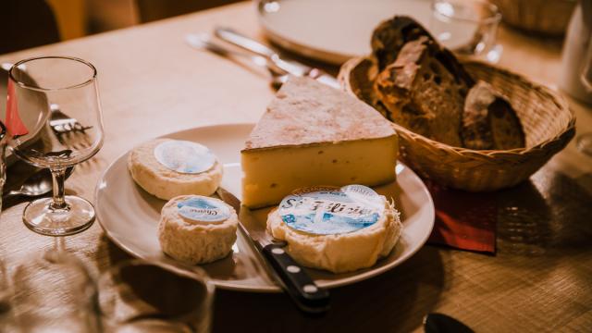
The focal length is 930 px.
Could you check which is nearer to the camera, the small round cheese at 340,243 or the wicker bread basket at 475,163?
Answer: The small round cheese is nearer the lens.
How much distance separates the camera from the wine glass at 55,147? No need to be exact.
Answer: Depth: 71 centimeters.
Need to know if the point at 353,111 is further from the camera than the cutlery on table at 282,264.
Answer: yep
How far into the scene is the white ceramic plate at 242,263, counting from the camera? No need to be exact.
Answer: Somewhere near 69 centimeters.
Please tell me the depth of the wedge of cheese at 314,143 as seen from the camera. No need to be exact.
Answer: 78 centimeters from the camera.
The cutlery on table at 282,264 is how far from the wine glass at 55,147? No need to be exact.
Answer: My estimate is 20 centimeters.
